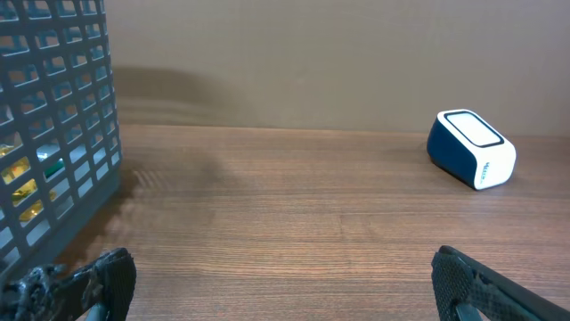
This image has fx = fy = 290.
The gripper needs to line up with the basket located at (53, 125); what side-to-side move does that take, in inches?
Just about 8.0 in left.
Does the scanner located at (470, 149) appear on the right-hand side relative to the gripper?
yes
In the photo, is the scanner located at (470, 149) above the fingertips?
Yes.
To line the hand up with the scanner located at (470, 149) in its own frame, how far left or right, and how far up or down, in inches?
You'd move 11.0 in right and 4.0 in down.
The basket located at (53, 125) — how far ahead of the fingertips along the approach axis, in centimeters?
The basket located at (53, 125) is 16.9 cm ahead.
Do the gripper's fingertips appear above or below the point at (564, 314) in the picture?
The gripper's fingertips appear above the point at (564, 314) in the picture.
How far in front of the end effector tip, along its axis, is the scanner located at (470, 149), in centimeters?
32.5 cm in the pointing direction.
